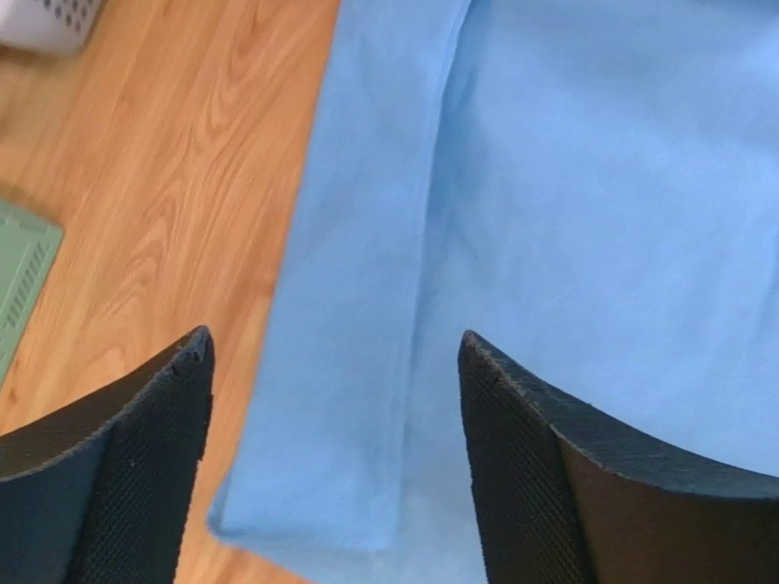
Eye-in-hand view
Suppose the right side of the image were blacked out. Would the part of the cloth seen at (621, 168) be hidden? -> yes
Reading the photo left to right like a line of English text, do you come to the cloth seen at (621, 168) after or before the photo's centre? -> after
